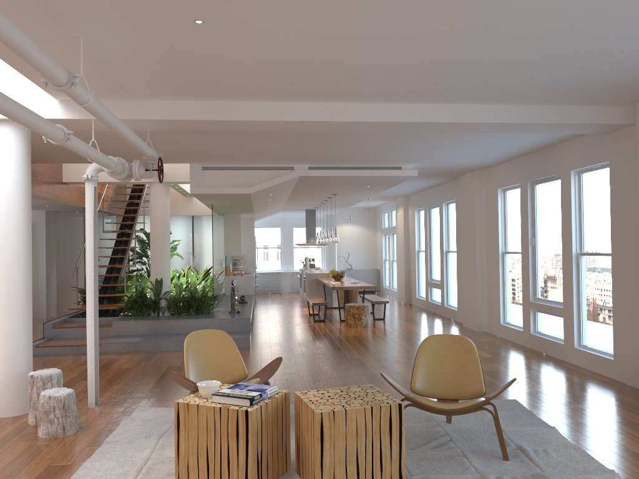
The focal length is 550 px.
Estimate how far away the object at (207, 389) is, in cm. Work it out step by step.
Endpoints: (196, 384), (221, 384)
True size: about 16.0 cm
Size in the image = 221 - 196 = 25 px
Depth = focal length * true size / size in the image = 550 * 16.0 / 25 = 352.0 cm
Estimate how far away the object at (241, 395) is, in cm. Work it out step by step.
Endpoints: (212, 398), (278, 390)
True size: about 41.5 cm
Size in the image = sqrt((278 - 212)^2 + (398 - 390)^2) = 66 px
Depth = focal length * true size / size in the image = 550 * 41.5 / 66 = 345.8 cm
